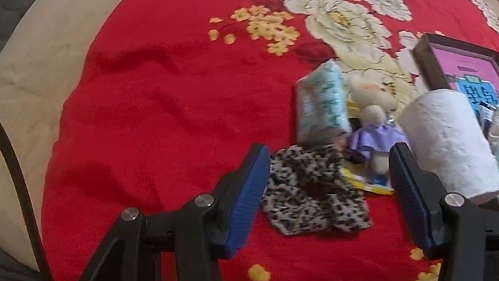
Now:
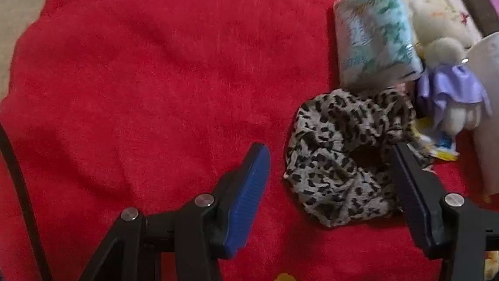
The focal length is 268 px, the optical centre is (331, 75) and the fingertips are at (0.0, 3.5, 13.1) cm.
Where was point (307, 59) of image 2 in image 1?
[274, 124]
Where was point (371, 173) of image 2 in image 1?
[317, 201]
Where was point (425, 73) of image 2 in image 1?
[357, 132]
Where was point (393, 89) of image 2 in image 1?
[330, 144]
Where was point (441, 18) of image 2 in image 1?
[371, 90]
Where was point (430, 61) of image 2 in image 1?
[364, 122]
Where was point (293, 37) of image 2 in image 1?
[265, 109]
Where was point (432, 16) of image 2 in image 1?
[364, 89]
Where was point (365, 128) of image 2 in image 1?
[309, 170]
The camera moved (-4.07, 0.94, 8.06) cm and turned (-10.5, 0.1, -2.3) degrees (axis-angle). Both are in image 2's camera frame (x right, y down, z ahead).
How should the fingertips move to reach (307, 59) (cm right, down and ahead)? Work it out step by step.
Match in image 1: (274, 124)
Lens distortion: small
Corrected for the turn = (274, 124) rotated by (10.5, -0.1, 2.3) degrees = (273, 72)
Disparity in x = 273 - 307 = -34 px
Pixels from centre = 273 - 331 = -58 px
Depth = (focal length · move right - pixels from centre · move ahead) / disparity = (268 · (-4.07) - (-58) · 8.06) / (-34) = (-1090.76 - (-467.48)) / (-34) = -623.28 / (-34) = 18.3 cm
Right of the camera = (x - centre x) · depth / focal length = (307 - 331) · 18.3 / 268 = -1.6 cm
Down from the camera = (y - centre y) · depth / focal length = (59 - 75) · 18.3 / 268 = -1.1 cm
Offset = (right, down, depth) - fingertips = (-1.6, -1.1, 18.3) - (0.0, 3.5, 13.1) = (-1.6, -4.6, 5.2) cm
Between the fingers? no
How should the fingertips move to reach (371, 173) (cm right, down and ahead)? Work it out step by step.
Match in image 1: (317, 201)
Lens distortion: too large to triangulate
Depth ≈ 15.1 cm
Right of the camera ≈ 2.4 cm
Down from the camera ≈ 5.8 cm
Offset = (right, down, depth) - fingertips = (2.4, 5.8, 15.1) - (0.0, 3.5, 13.1) = (2.4, 2.3, 2.0) cm
Between the fingers? no
